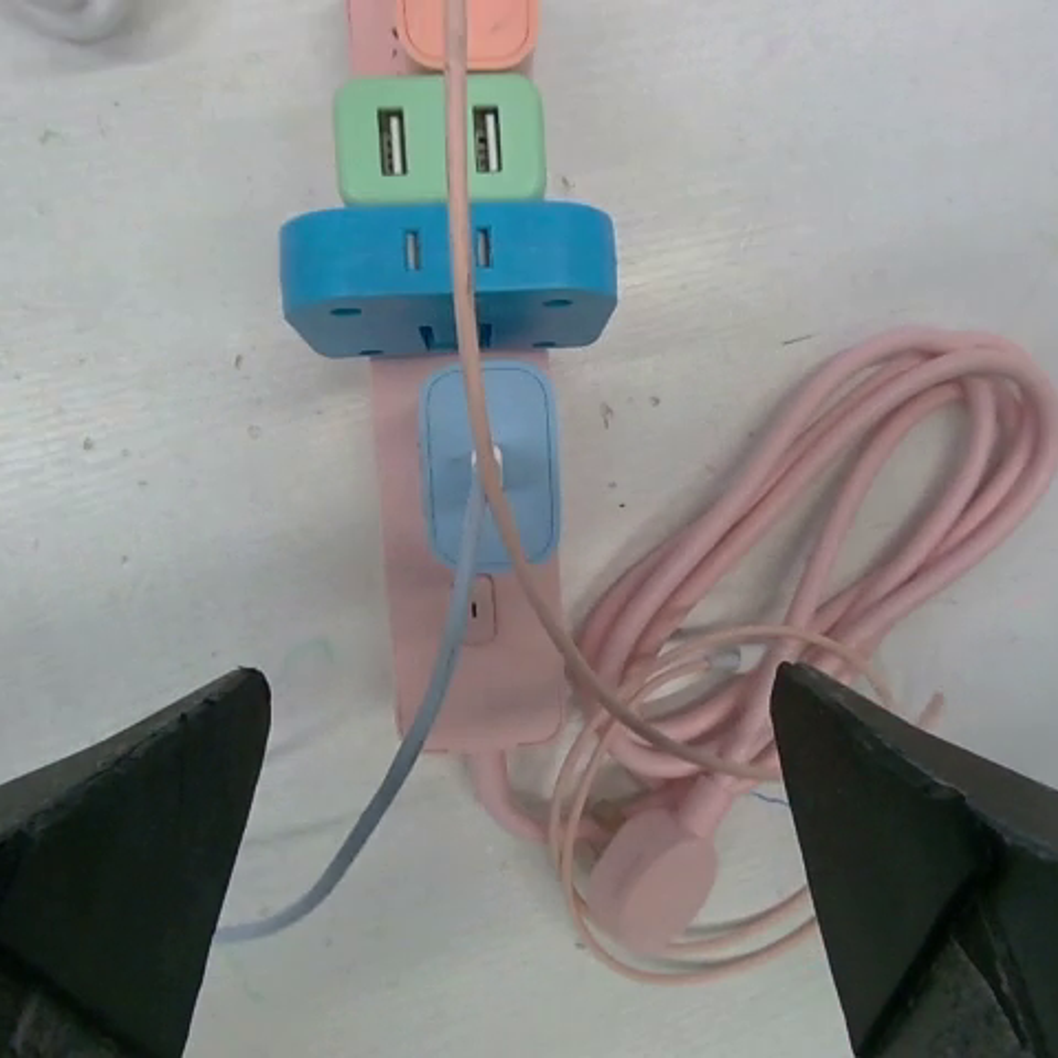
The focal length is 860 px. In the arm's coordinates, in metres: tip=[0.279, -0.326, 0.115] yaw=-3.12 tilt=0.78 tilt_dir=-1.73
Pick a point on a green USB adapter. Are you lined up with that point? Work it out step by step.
Green USB adapter: pixel (439, 137)
Going straight down, the gripper lands at: (484, 611)
Offset right in the image ≈ -0.013 m
Offset up in the image ≈ 0.099 m
Image right, in the arm's axes = (cos(yaw), sin(yaw)) = (cos(-3.12), sin(-3.12)) = (-1.000, -0.022)
Image up, in the arm's axes = (-sin(yaw), cos(yaw)) = (0.022, -1.000)
Move = offset right × image right + offset up × image up = -0.013 × (-1.000, -0.022) + 0.099 × (0.022, -1.000) = (0.015, -0.099) m
Target = tip + move = (0.279, -0.326) + (0.015, -0.099) = (0.294, -0.425) m
Distance to move = √(0.015² + (-0.099)²) = 0.100 m
Lined up (within 0.02 m)? 0.100 ≥ 0.02, so no
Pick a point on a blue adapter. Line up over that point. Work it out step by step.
Blue adapter: pixel (439, 274)
Going straight down, the gripper lands at: (484, 611)
Offset right in the image ≈ -0.013 m
Offset up in the image ≈ 0.071 m
Image right, in the arm's axes = (cos(yaw), sin(yaw)) = (cos(-3.12), sin(-3.12)) = (-1.000, -0.022)
Image up, in the arm's axes = (-sin(yaw), cos(yaw)) = (0.022, -1.000)
Move = offset right × image right + offset up × image up = -0.013 × (-1.000, -0.022) + 0.071 × (0.022, -1.000) = (0.015, -0.071) m
Target = tip + move = (0.279, -0.326) + (0.015, -0.071) = (0.294, -0.397) m
Distance to move = √(0.015² + (-0.071)²) = 0.073 m
Already lined up (within 0.02 m)? 0.073 ≥ 0.02, so no
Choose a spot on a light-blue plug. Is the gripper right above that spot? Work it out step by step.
Light-blue plug: pixel (492, 452)
Going straight down, the gripper lands at: (484, 611)
Offset right in the image ≈ -0.003 m
Offset up in the image ≈ 0.039 m
Image right, in the arm's axes = (cos(yaw), sin(yaw)) = (cos(-3.12), sin(-3.12)) = (-1.000, -0.022)
Image up, in the arm's axes = (-sin(yaw), cos(yaw)) = (0.022, -1.000)
Move = offset right × image right + offset up × image up = -0.003 × (-1.000, -0.022) + 0.039 × (0.022, -1.000) = (0.004, -0.039) m
Target = tip + move = (0.279, -0.326) + (0.004, -0.039) = (0.283, -0.365) m
Distance to move = √(0.004² + (-0.039)²) = 0.039 m
Lined up (within 0.02 m)? 0.039 ≥ 0.02, so no
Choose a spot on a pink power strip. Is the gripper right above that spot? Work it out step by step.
Pink power strip: pixel (505, 682)
Going straight down, the gripper lands at: (484, 611)
Offset right in the image ≈ 0.006 m
Offset up in the image ≈ -0.018 m
Image right, in the arm's axes = (cos(yaw), sin(yaw)) = (cos(-3.12), sin(-3.12)) = (-1.000, -0.022)
Image up, in the arm's axes = (-sin(yaw), cos(yaw)) = (0.022, -1.000)
Move = offset right × image right + offset up × image up = 0.006 × (-1.000, -0.022) + (-0.018) × (0.022, -1.000) = (-0.006, 0.018) m
Target = tip + move = (0.279, -0.326) + (-0.006, 0.018) = (0.273, -0.308) m
Distance to move = √((-0.006)² + 0.018²) = 0.019 m
Lined up (within 0.02 m)? 0.019 < 0.02, so yes
